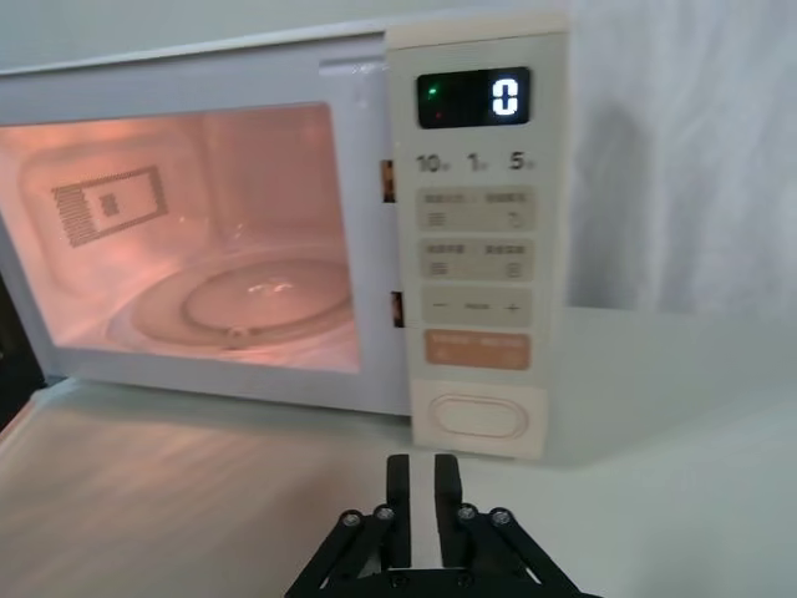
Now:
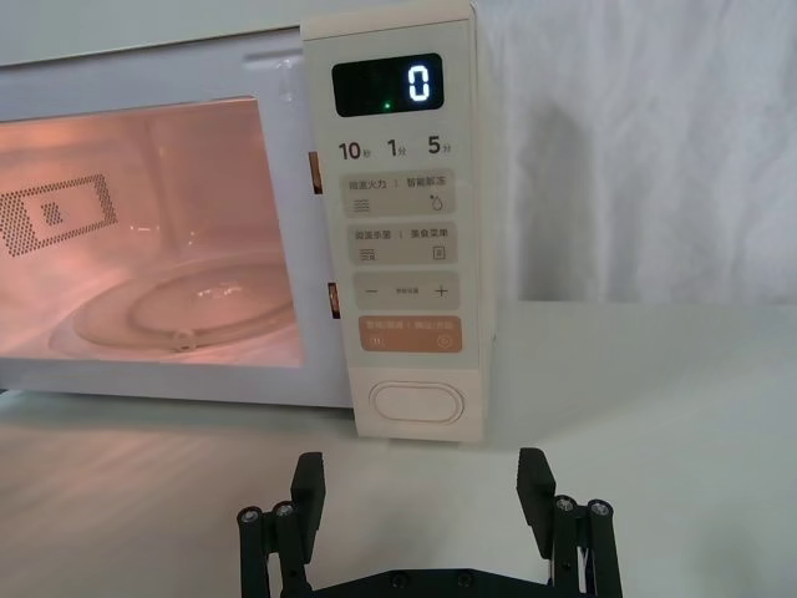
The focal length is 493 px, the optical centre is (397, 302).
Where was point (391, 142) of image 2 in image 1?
[472, 156]
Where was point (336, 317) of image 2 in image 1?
[399, 326]
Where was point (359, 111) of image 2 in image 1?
[441, 124]
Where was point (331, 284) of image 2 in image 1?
[395, 293]
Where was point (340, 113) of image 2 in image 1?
[421, 125]
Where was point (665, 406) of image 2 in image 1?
[729, 430]
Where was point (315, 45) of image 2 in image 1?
[401, 55]
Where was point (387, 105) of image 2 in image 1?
[471, 118]
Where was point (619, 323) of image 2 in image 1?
[675, 336]
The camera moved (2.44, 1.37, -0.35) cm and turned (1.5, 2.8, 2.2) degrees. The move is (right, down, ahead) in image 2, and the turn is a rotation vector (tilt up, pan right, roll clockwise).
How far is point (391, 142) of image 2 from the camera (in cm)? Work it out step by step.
Match in image 1: (472, 156)
Lens distortion: small
Without the rotation = (472, 156) rotated by (-1.5, -2.8, -2.2) degrees = (442, 168)
Disparity in x = 442 - 391 = 51 px
Pixels from centre = 442 - 397 = 45 px
Depth = (focal length * move right - pixels from centre * move ahead) / disparity = (493 * 2.44 - 45 * (-0.35)) / 51 = (1202.92 - (-15.75)) / 51 = 1218.67 / 51 = 23.9 cm
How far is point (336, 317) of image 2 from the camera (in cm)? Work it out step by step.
Match in image 1: (399, 326)
Lens distortion: small
Without the rotation = (399, 326) rotated by (-1.5, -2.8, -2.2) degrees = (376, 339)
Disparity in x = 376 - 336 = 40 px
Pixels from centre = 376 - 397 = -21 px
Depth = (focal length * move right - pixels from centre * move ahead) / disparity = (493 * 2.44 - (-21) * (-0.35)) / 40 = (1202.92 - 7.35) / 40 = 1195.57 / 40 = 29.9 cm
